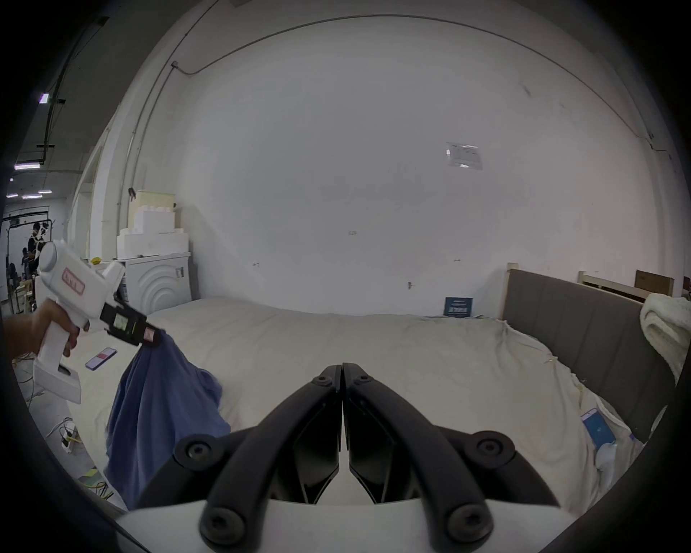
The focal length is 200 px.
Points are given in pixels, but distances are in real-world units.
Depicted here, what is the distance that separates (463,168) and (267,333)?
1366 mm

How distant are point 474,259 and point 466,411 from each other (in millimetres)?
905

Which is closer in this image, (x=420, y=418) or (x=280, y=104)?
(x=420, y=418)

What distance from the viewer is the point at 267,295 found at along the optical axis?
129.5cm

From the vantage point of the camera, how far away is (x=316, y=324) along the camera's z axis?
3.180 feet

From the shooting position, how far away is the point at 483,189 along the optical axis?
37.76 inches

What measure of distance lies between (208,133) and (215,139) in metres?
0.16

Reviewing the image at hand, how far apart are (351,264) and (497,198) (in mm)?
987

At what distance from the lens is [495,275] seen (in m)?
1.01

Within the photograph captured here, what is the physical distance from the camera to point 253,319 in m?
0.97

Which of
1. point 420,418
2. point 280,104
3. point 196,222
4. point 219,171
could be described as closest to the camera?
point 420,418

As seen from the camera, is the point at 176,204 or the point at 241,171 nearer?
the point at 241,171

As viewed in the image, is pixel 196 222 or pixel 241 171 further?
pixel 196 222

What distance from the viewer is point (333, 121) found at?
3.465ft

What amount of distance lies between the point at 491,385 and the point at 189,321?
127.8cm

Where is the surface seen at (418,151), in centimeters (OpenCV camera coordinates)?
(42.5, -73.2, 100.3)

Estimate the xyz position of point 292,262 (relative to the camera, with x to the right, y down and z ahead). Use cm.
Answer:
(-33.3, -9.2, 123.4)

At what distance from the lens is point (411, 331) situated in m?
0.87

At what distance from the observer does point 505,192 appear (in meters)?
0.93

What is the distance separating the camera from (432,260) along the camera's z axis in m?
1.08

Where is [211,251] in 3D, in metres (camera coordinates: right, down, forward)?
(-1.043, -0.199, 1.358)

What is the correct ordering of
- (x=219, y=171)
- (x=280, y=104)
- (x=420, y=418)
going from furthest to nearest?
(x=219, y=171) > (x=280, y=104) > (x=420, y=418)

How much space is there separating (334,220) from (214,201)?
98.5 cm
